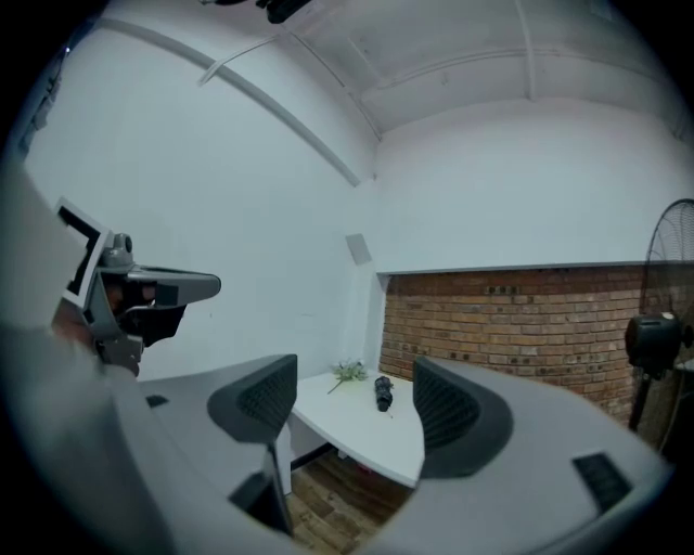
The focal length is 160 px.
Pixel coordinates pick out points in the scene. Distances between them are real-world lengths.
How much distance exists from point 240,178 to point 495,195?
1.43 meters

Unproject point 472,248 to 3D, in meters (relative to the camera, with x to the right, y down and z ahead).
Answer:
(0.704, -0.163, 0.826)

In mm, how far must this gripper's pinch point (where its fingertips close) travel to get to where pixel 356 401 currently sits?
646

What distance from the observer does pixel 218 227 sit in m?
0.53

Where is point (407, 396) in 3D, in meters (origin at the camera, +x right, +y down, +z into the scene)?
(0.251, 0.544, 0.626)

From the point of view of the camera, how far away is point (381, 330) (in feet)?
3.94

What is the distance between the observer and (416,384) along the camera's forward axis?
81 mm

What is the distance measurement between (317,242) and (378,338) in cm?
81.9

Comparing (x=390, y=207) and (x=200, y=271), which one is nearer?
(x=200, y=271)

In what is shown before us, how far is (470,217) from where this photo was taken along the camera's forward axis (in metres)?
0.86

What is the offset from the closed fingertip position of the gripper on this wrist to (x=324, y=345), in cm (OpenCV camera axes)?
(-16.2, 37.6, 86.4)

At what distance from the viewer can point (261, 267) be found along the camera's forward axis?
0.69m

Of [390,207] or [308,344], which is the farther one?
[390,207]

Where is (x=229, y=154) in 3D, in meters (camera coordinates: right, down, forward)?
(-0.551, -0.550, 0.530)

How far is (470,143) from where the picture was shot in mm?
919

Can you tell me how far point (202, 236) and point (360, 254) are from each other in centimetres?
94.1

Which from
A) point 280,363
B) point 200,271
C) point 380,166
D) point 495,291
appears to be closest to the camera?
point 280,363

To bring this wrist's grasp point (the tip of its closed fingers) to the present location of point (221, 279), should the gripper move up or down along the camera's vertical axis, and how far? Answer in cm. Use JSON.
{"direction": "up", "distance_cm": 4.3}

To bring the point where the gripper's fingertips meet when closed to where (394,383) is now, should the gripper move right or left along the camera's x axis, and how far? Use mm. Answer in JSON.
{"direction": "right", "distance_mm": 234}

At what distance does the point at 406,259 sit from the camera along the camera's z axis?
3.509 ft

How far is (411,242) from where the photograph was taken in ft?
3.52

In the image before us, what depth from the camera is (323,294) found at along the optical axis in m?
0.99

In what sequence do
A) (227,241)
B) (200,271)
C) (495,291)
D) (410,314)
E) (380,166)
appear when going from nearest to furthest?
(200,271) → (227,241) → (495,291) → (410,314) → (380,166)

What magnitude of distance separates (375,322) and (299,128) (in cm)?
141.8

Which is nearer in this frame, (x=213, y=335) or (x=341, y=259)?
(x=213, y=335)

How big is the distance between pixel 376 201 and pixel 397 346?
1138 millimetres

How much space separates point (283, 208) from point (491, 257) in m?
1.16
